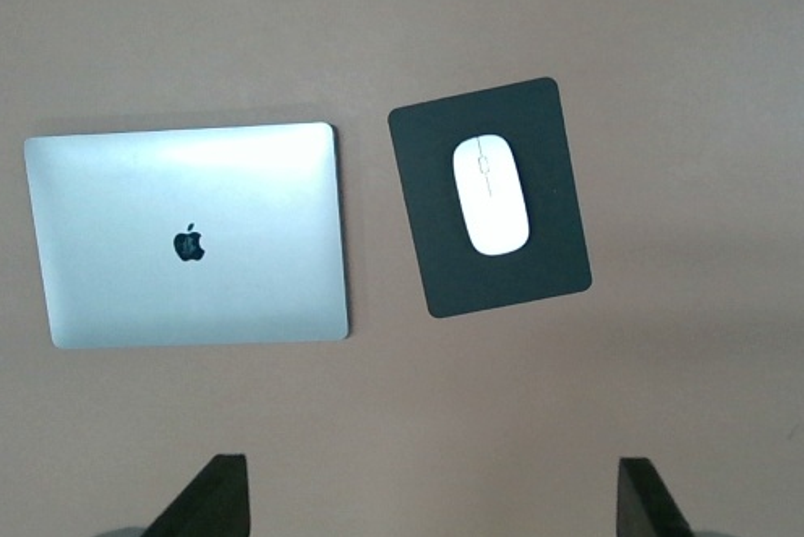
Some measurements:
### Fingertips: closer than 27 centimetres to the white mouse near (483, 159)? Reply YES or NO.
NO.

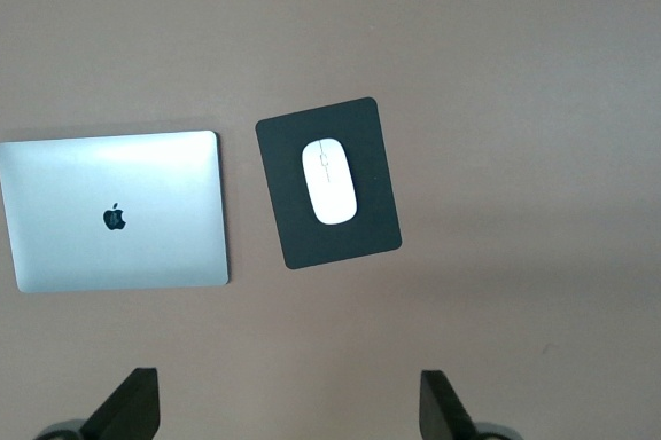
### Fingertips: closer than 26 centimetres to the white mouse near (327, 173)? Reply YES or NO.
NO.

